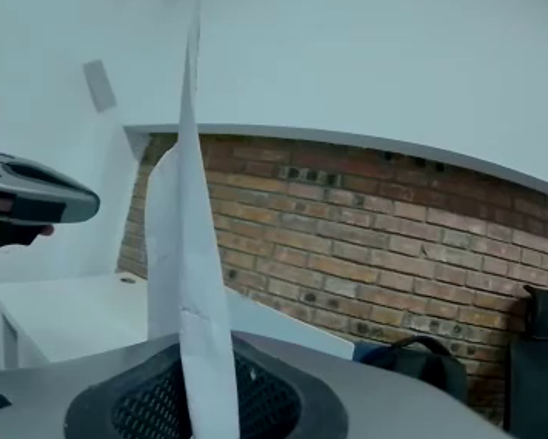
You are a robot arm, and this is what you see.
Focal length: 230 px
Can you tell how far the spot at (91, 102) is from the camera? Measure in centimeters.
About 68.9 cm.
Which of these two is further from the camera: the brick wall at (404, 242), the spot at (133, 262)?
The spot at (133, 262).
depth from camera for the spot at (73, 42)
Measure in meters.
About 0.550 m.
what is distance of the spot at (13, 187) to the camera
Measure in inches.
About 3.8 in.
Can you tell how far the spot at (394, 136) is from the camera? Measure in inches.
About 25.3 in.
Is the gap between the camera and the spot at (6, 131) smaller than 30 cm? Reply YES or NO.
NO.
